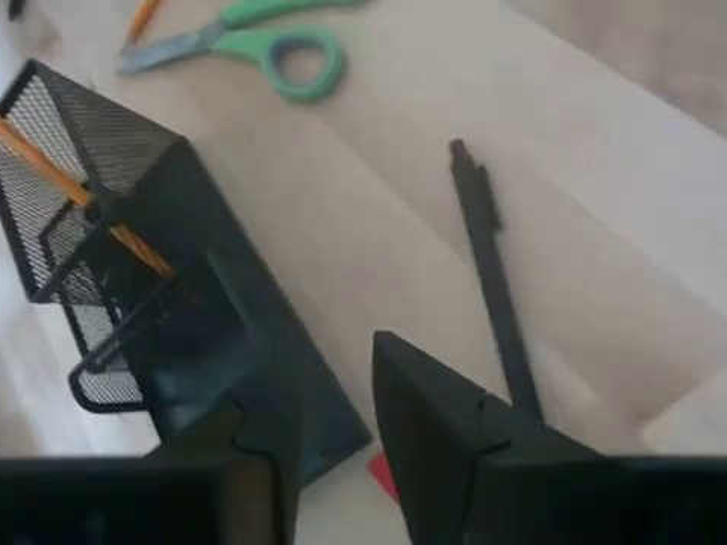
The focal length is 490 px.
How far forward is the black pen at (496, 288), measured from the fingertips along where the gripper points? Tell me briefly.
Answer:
The black pen at (496, 288): 8.6 centimeters.
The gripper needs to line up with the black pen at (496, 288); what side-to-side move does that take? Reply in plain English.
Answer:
6.6 centimeters right to line up with the black pen at (496, 288).
